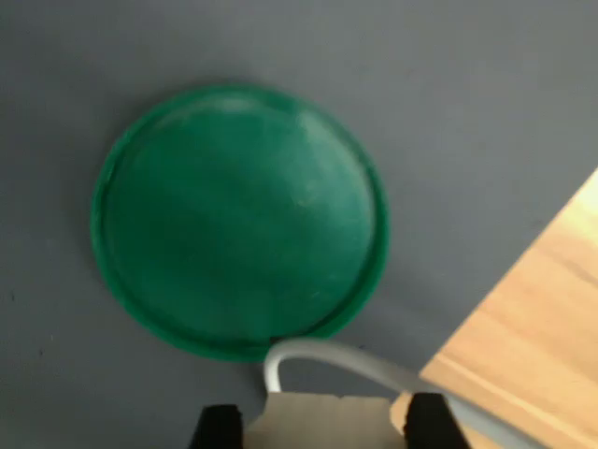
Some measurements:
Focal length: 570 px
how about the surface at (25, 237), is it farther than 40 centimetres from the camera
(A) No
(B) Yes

A

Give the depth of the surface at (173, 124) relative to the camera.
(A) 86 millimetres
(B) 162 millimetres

B

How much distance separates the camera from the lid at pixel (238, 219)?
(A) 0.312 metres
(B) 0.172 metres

B

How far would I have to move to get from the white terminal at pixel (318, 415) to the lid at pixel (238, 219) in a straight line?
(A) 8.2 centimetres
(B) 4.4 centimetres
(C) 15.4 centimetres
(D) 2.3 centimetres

A

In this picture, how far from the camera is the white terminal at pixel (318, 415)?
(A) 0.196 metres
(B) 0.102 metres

B

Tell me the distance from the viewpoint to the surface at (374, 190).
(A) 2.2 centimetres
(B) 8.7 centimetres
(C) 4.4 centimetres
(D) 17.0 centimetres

D

